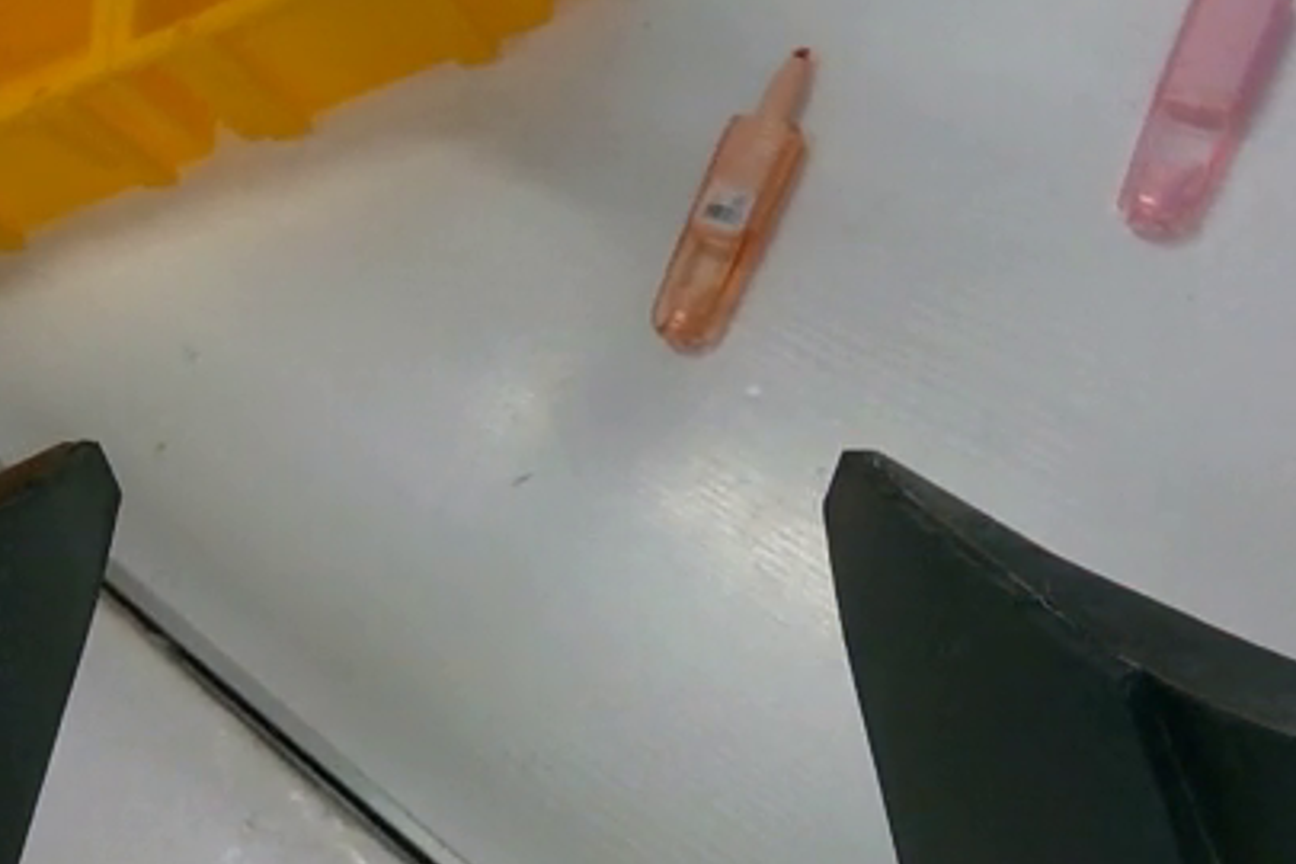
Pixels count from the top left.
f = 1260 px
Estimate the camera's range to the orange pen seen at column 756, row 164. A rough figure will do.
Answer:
16 inches
